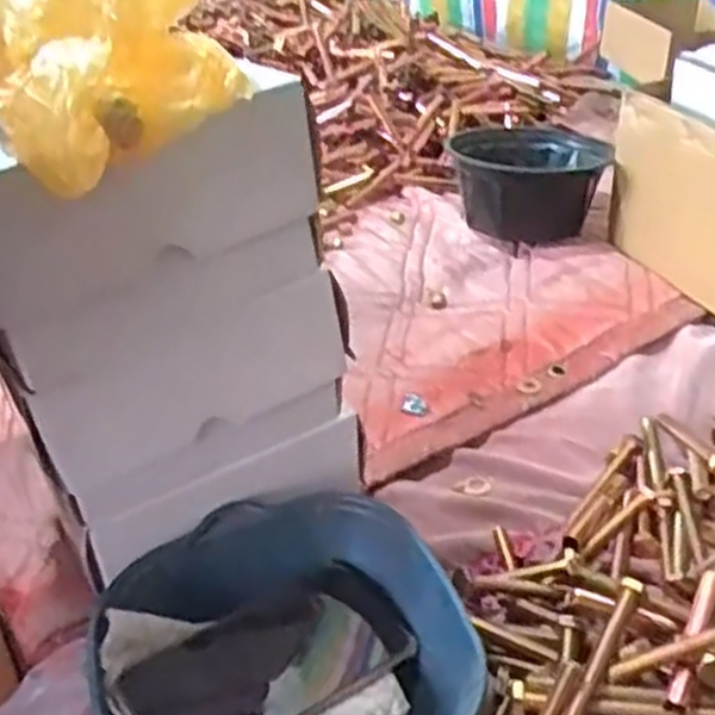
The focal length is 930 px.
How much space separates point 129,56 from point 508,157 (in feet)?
2.01

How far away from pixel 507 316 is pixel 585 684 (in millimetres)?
408

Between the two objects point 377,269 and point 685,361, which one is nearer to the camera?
point 685,361

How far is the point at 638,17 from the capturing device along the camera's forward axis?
1011 millimetres

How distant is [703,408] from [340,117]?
541mm

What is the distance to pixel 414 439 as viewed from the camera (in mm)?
692

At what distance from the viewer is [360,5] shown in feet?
3.82

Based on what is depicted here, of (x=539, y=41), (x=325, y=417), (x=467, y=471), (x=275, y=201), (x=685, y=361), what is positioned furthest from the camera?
(x=539, y=41)

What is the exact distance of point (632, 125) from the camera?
833mm

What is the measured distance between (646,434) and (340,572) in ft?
0.91

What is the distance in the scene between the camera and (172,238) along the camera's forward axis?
44.3 centimetres

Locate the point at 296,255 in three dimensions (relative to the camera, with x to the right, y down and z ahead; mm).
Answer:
(-33, -55, 497)

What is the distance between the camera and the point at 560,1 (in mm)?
1326

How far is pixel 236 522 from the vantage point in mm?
556

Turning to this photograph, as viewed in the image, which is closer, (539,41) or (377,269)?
(377,269)

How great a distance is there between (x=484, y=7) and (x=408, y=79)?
46.3 centimetres

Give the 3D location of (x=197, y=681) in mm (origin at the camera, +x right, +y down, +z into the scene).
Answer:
(-112, 226, 650)

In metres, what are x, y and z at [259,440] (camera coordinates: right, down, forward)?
(-0.057, 0.048, 0.535)

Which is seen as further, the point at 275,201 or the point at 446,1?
the point at 446,1

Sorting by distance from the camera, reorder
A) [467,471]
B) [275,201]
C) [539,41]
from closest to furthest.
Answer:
[275,201]
[467,471]
[539,41]

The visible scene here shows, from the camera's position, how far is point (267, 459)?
1.792 feet

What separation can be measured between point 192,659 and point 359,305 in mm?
337

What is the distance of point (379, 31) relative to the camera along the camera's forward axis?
1.14 m
